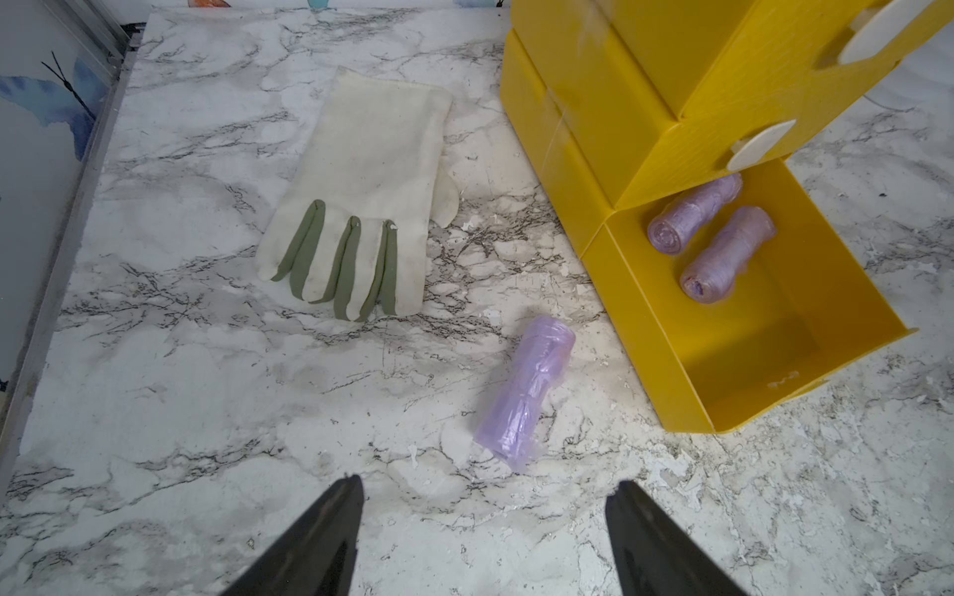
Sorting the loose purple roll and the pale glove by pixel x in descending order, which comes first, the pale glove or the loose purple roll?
the loose purple roll

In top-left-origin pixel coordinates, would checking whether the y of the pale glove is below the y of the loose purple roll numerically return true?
yes

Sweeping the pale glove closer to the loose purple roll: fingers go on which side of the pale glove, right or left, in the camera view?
left

